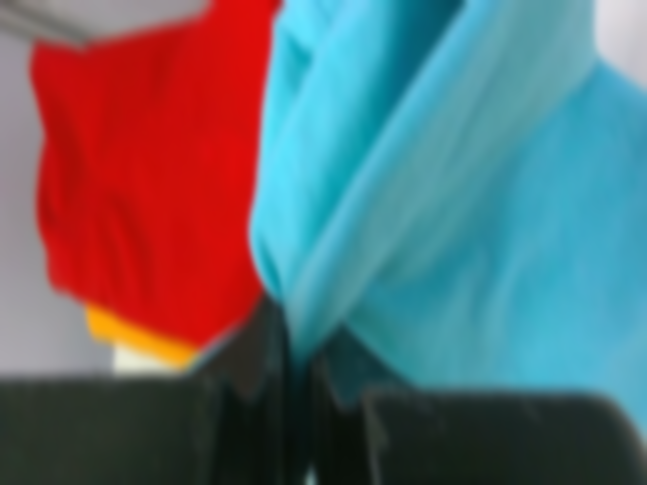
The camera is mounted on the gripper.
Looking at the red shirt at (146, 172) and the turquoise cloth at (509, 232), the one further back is the red shirt.
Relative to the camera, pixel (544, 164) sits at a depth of 14.7 cm.
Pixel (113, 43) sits 30.5 cm from the camera.
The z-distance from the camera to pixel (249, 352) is 8.8 cm.
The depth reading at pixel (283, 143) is 10.6 cm.
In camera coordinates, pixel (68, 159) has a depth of 31.8 cm.
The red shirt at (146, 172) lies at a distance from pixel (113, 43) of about 10.0 cm.
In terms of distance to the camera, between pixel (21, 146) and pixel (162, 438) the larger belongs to pixel (21, 146).
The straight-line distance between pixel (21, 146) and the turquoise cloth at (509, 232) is 47.4 cm.
